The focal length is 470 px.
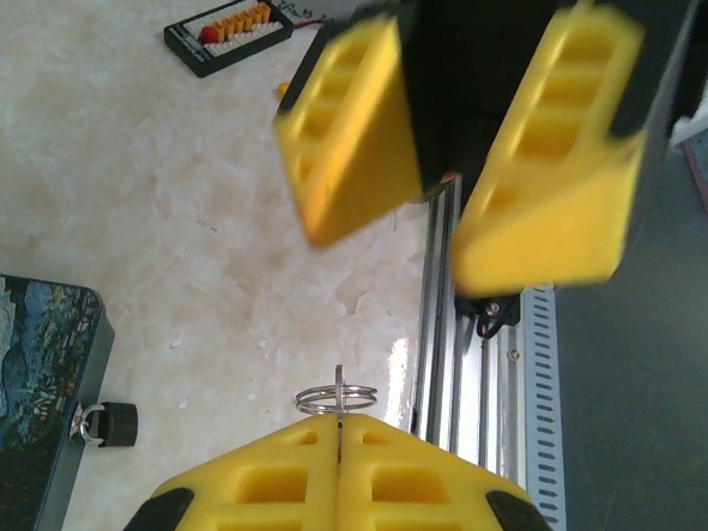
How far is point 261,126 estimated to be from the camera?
1.696 ft

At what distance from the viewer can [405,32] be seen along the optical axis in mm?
133

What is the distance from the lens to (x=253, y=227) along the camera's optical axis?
1.514ft

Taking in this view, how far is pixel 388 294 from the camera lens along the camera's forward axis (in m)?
0.473

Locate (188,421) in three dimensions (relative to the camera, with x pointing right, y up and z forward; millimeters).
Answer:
(-132, -125, 371)

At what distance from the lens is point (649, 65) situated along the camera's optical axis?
9.0cm

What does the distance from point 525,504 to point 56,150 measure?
19.79 inches

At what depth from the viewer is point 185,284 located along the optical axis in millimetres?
417

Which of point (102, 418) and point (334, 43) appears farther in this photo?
point (102, 418)

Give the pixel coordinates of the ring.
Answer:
(336,397)

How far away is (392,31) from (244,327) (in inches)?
12.99

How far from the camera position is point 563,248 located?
9.5cm

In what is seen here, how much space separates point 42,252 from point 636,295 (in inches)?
24.91

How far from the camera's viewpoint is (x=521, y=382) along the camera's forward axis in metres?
0.472

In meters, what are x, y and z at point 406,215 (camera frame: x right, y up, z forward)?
(0.058, 0.055, 0.522)

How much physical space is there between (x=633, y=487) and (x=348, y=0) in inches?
26.21

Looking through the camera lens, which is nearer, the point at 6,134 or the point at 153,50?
the point at 6,134

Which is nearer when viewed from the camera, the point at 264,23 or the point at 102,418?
the point at 102,418
